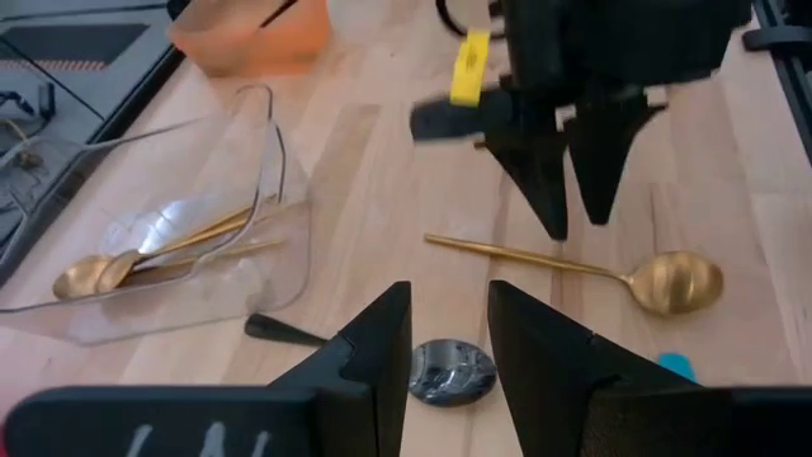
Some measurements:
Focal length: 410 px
**Question:** Suppose the gold spoon seen at x=675, y=284 got nudged directly away from the handle seen at x=497, y=251. Would it move to the left or right in the image?
**Answer:** Right.

**Question:** With the gripper at the image centre, which of its sides is more likely to bump the gold spoon seen at x=675, y=284, right or left?
**Answer:** Right.

